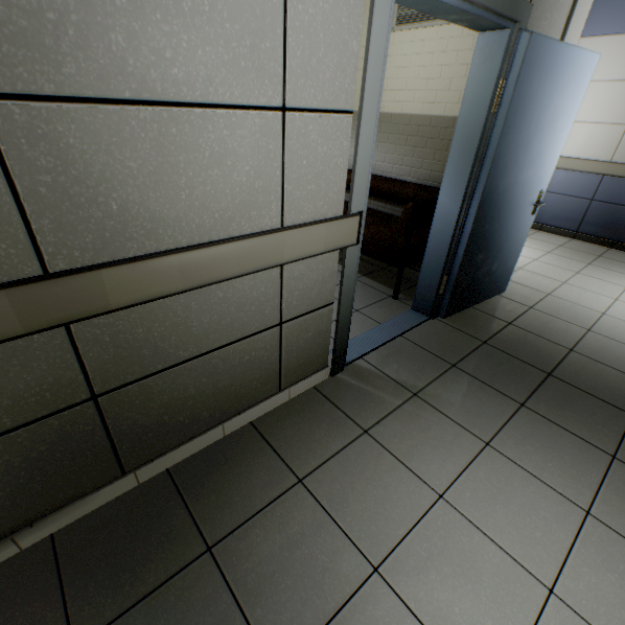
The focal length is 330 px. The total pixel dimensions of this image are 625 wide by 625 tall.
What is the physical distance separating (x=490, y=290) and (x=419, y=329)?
103cm

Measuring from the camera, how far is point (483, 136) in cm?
236

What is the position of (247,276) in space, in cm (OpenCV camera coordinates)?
(-31, -17, 155)

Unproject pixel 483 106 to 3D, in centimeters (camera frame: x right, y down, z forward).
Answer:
(113, -137, 227)

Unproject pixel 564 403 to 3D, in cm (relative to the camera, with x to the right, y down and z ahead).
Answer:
(170, 62, 228)

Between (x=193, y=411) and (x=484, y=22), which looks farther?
(x=484, y=22)

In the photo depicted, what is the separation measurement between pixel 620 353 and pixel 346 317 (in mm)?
2449

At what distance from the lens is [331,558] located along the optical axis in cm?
140

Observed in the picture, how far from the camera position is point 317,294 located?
193cm

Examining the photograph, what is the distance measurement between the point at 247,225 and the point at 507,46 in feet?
6.72

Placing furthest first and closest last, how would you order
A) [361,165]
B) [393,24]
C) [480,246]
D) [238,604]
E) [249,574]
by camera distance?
[393,24] → [480,246] → [361,165] → [249,574] → [238,604]

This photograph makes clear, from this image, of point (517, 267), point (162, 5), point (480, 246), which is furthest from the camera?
point (517, 267)

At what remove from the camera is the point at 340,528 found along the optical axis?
4.95 ft

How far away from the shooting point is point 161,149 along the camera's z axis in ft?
3.63

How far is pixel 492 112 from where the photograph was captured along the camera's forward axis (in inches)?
89.4

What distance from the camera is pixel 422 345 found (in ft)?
9.08

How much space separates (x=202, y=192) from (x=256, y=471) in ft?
4.48

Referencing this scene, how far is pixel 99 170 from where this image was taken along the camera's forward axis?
102 cm

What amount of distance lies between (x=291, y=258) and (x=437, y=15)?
156 centimetres

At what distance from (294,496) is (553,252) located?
5173 millimetres

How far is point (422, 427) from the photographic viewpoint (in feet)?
6.67

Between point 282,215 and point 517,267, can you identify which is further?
point 517,267

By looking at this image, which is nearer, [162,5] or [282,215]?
[162,5]
